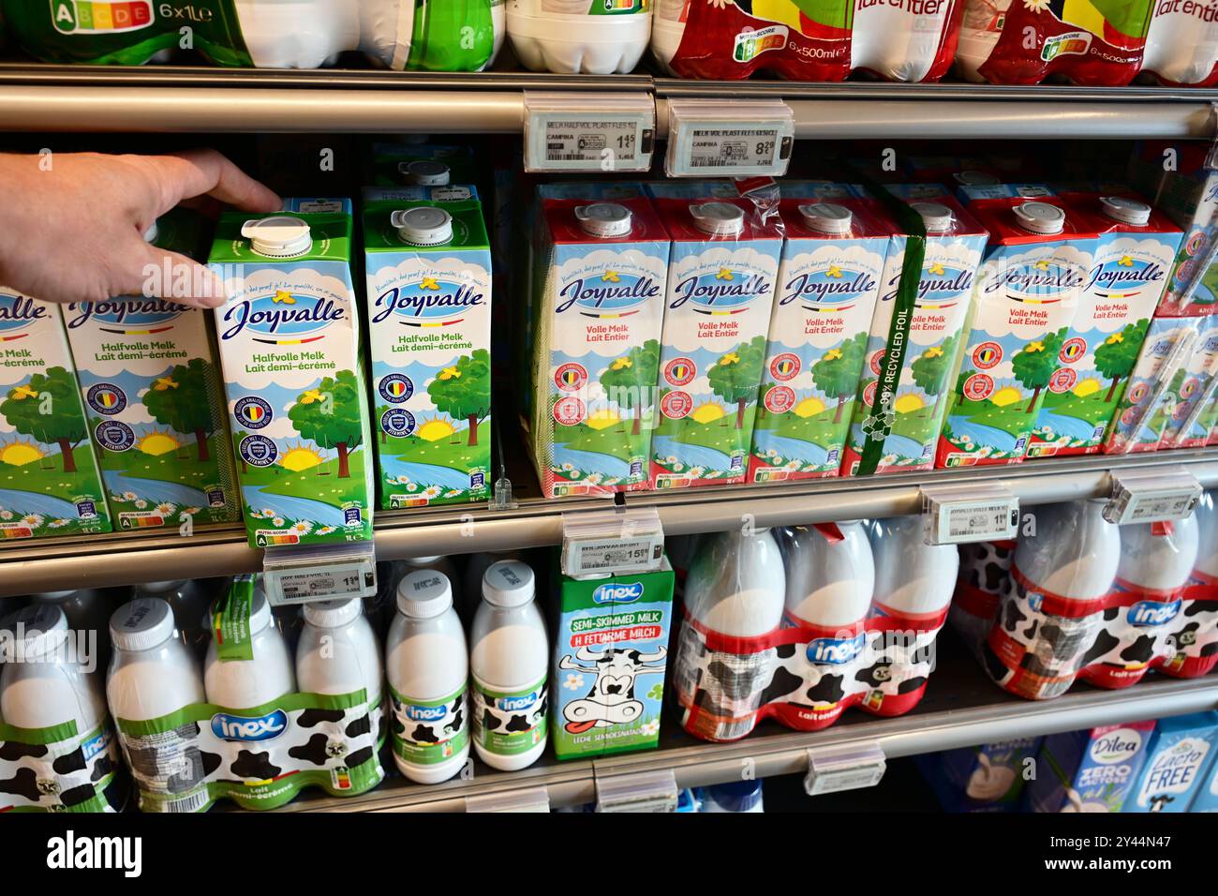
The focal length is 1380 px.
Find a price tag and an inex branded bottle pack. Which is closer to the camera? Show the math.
Price tag: pixel (588, 132), depth ≈ 76.6 cm
Inex branded bottle pack: pixel (810, 624), depth ≈ 101.8 cm
Comparison: 76.6 < 101.8
Closer to the camera: price tag
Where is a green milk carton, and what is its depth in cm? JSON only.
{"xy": [296, 374], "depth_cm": 79.0}
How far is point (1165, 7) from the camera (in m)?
0.831
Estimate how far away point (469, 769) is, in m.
1.009
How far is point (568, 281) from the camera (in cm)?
82.5
